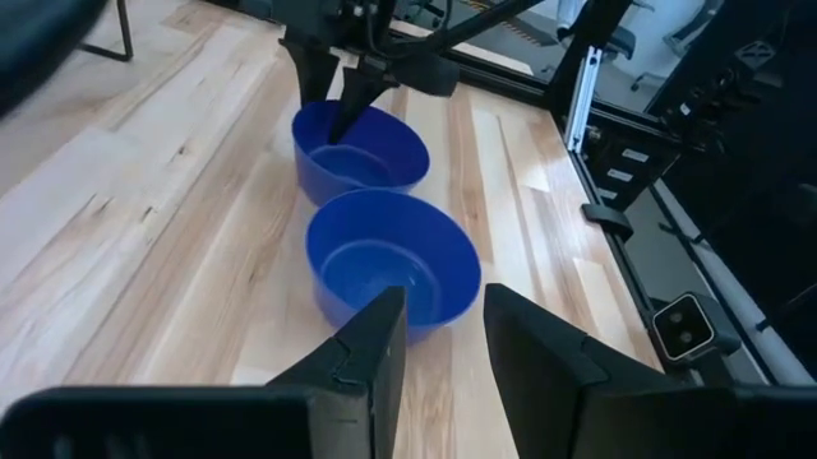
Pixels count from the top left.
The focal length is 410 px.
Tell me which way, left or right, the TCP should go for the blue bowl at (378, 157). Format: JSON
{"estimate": "left"}
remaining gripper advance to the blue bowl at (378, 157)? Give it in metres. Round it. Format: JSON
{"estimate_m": 0.32}
